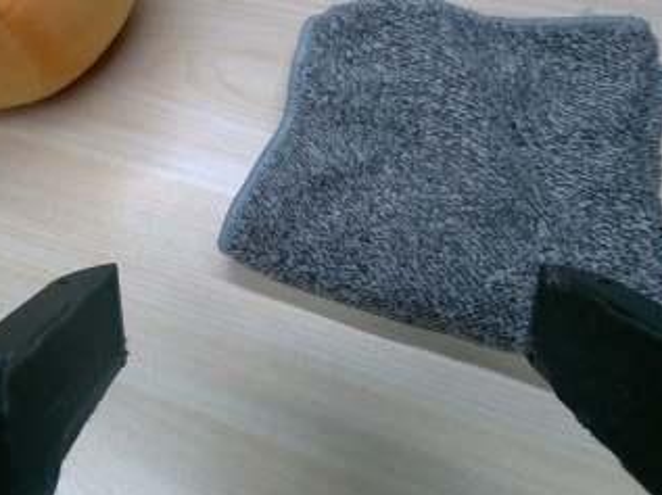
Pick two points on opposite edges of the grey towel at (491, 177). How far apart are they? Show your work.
True size ≈ 13.5 cm
Edges: (258, 157), (658, 192)
Size in the image = √((658 - 258)² + (192 - 157)²) = 402 px
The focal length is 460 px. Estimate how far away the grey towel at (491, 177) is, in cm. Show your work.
Distance = focal length · true size / size in the image = 460 · 13.5 / 402 = 15.4 cm
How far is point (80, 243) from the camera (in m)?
0.178
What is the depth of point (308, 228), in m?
0.157
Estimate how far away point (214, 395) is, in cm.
15.0
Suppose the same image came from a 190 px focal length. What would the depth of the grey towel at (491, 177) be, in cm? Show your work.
Distance = focal length · true size / size in the image = 190 · 13.5 / 402 = 6.4 cm
